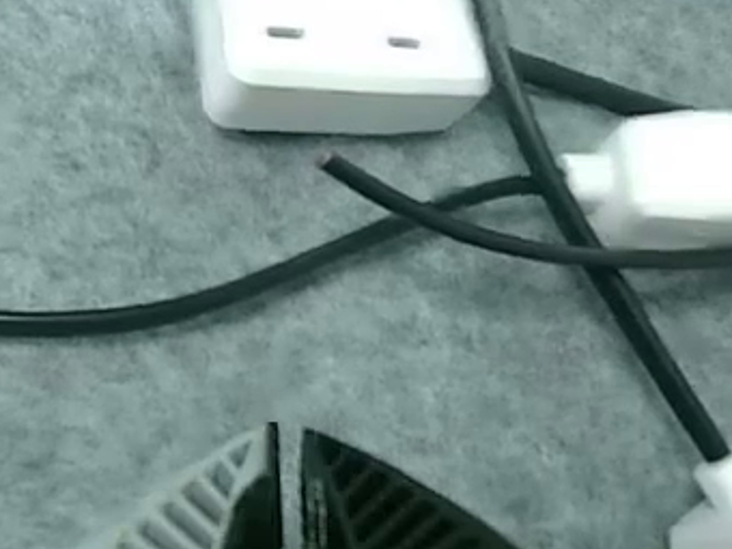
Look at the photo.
(1) what depth is the two-outlet block at (x=343, y=35) at
(Unit: cm) Round it.
Solution: about 16 centimeters
(2) In this picture, how far from the camera is the spot at (x=285, y=212) (cm)? Round it.
Solution: about 17 centimeters
(3) Need depth of the spot at (x=472, y=429) from the camera. (Unit: cm) Round it.
Solution: about 17 centimeters
(4) From this vantage point, how far off is the spot at (x=296, y=369) (cm)? Round it.
Solution: about 16 centimeters
(5) Let me check the distance from the spot at (x=552, y=481) to the two-outlet block at (x=343, y=35). (Unit: cm) Round it.
Solution: about 8 centimeters
(6) What's the camera depth reading for the spot at (x=606, y=474) (cm)? Round it.
Solution: about 17 centimeters
(7) Between the spot at (x=606, y=474) and the spot at (x=324, y=229), what's the distance (cm)? Round it.
Solution: about 7 centimeters
